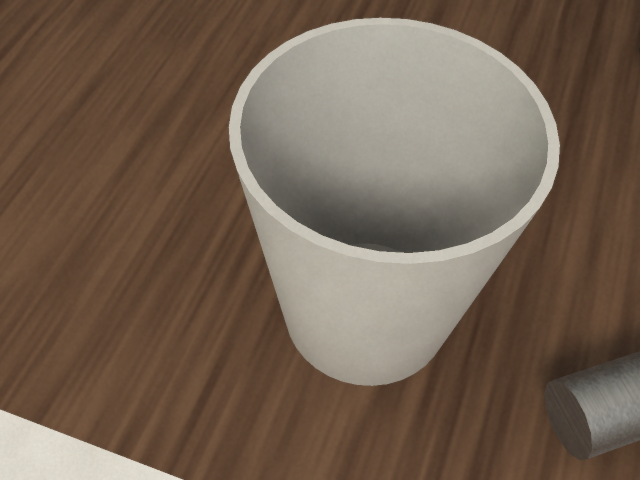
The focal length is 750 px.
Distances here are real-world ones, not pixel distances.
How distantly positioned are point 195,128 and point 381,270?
0.583ft

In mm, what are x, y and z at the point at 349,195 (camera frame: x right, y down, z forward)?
(11, -16, 272)

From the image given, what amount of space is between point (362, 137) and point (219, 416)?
0.11 m

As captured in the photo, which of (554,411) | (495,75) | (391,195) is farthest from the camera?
(391,195)

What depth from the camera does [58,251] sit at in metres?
0.29

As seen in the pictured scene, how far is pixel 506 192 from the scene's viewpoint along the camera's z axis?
0.22m

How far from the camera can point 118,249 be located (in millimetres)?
293

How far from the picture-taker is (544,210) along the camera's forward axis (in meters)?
0.31

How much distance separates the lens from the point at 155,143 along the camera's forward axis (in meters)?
0.33

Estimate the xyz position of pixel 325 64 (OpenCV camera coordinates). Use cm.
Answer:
(0.2, -5.3, 22.6)

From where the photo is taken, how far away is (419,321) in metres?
0.21

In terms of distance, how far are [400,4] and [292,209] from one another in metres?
0.17

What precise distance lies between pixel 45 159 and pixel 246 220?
93 mm

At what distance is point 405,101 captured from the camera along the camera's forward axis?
0.24 meters

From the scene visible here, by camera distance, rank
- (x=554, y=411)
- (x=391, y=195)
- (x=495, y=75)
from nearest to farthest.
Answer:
(x=495, y=75), (x=554, y=411), (x=391, y=195)

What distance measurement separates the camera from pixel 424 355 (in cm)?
24.8

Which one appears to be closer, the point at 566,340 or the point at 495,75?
the point at 495,75

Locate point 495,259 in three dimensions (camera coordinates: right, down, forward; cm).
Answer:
(4.5, 0.5, 19.2)

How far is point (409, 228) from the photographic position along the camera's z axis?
28.0 centimetres

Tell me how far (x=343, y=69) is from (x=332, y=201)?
2.22 inches

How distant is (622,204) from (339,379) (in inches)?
5.68

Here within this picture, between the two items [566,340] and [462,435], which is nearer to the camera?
[462,435]
